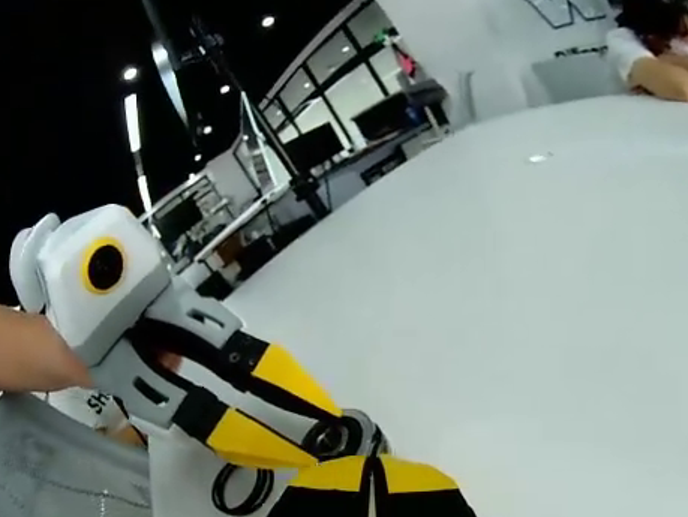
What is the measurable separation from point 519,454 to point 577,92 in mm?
1704

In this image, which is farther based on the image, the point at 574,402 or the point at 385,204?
the point at 385,204

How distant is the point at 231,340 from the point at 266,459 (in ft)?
0.202

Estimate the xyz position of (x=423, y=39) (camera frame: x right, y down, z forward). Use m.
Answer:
(0.469, -1.457, 1.674)

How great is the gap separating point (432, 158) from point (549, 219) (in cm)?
52.1

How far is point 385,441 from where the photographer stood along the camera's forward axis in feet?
0.413

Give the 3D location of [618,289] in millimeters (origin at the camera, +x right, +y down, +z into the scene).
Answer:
(148, 12, 125)

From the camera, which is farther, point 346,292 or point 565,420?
point 346,292

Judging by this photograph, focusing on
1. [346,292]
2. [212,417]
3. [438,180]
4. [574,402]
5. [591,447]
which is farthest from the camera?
[438,180]

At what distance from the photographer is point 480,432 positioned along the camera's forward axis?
0.110m

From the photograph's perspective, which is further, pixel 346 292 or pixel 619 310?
pixel 346 292

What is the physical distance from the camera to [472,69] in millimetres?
1569

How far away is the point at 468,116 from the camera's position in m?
1.802

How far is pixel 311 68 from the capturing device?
128.68 inches

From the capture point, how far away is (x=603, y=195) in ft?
0.676

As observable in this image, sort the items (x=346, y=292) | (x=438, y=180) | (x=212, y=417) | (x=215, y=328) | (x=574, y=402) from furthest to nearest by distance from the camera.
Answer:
(x=438, y=180) → (x=346, y=292) → (x=215, y=328) → (x=212, y=417) → (x=574, y=402)

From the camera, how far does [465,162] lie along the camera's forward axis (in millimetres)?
517

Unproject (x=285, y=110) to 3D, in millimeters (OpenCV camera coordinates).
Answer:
(-812, -2009, 3906)

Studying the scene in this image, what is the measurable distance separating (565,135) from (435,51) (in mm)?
1715

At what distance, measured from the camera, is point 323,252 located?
46.3 cm

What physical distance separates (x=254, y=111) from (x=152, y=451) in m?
0.628

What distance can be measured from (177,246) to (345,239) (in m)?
3.160

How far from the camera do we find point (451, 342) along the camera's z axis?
0.168m
